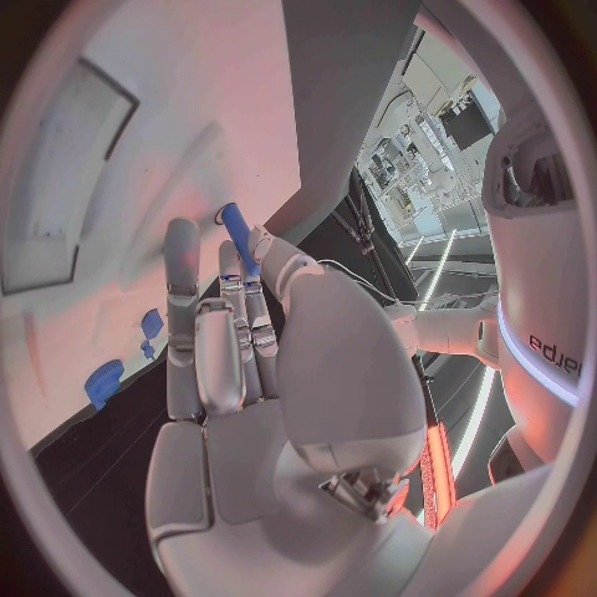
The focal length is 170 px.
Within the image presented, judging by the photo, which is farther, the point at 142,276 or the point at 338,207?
the point at 338,207

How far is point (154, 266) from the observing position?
103mm

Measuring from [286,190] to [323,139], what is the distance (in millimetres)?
68

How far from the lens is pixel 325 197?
36.0 cm

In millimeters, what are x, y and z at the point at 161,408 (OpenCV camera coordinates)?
(-618, 416, 574)

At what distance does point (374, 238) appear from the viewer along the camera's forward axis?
1305 mm

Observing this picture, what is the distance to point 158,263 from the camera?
10.4 centimetres

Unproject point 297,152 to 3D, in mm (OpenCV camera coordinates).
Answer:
(5, -115, 141)

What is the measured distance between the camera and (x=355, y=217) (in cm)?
65.1

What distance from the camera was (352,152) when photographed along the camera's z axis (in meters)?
0.24

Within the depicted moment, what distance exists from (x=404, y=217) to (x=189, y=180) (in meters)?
4.06

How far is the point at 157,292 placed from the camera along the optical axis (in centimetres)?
12.9

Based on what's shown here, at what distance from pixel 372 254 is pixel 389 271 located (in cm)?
89.0

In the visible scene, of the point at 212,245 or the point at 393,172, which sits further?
the point at 393,172

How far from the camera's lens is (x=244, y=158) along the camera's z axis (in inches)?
3.93

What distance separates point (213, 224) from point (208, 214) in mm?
15

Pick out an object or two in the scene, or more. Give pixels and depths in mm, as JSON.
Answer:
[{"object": "small blue peg", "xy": [238, 238], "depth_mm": 122}]

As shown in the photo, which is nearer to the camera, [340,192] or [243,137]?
[243,137]
